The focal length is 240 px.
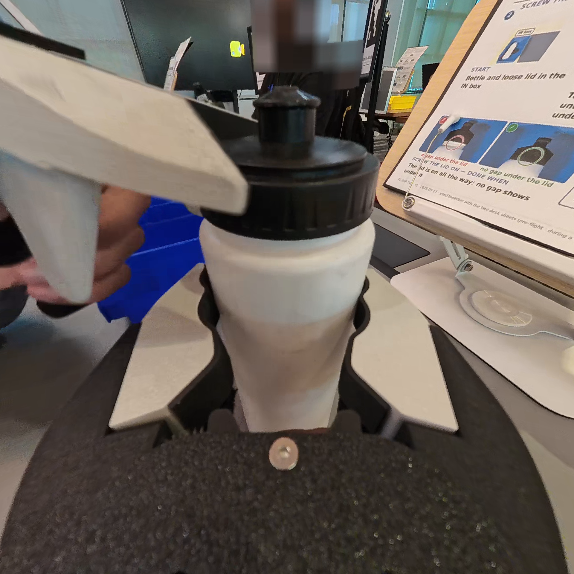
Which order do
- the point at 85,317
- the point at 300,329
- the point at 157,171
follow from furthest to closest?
1. the point at 85,317
2. the point at 300,329
3. the point at 157,171

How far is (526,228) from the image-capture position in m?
0.186

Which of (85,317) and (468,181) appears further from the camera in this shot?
(85,317)

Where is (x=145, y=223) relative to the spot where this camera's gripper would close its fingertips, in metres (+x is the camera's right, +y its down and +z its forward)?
(-0.241, -0.098, 0.267)

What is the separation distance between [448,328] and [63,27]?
16.517 ft

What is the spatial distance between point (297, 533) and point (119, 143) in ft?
0.232

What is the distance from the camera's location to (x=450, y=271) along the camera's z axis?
37.1 centimetres

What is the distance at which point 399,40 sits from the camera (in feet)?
15.813

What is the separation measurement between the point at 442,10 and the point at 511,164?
25.365 ft

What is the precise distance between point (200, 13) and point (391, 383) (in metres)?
4.152

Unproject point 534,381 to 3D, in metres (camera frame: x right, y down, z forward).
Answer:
(0.238, 0.091, 0.231)

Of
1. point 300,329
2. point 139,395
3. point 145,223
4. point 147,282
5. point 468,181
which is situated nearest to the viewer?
point 139,395

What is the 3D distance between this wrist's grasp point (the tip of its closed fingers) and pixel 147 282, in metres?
0.191

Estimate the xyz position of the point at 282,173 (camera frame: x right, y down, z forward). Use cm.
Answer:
(-0.1, -3.0, 6.4)

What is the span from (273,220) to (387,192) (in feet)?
0.873

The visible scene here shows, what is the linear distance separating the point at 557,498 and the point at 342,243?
0.833 feet

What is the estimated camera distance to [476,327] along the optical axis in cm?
28.5

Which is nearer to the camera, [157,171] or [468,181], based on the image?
[157,171]

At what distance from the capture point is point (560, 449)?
19.2 cm

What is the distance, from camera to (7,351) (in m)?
0.272

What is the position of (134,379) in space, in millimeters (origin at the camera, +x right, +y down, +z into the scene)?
(-43, 26, 67)

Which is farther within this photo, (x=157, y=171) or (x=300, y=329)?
(x=300, y=329)

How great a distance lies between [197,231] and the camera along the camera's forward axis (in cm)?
45.8

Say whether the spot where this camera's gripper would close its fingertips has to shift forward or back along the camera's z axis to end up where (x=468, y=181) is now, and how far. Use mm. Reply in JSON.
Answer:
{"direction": "forward", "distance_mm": 78}

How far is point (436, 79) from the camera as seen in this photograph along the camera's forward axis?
0.850ft

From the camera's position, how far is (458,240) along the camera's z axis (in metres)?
0.224

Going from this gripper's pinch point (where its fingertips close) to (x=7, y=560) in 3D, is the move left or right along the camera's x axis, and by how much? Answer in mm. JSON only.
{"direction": "left", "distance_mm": 45}
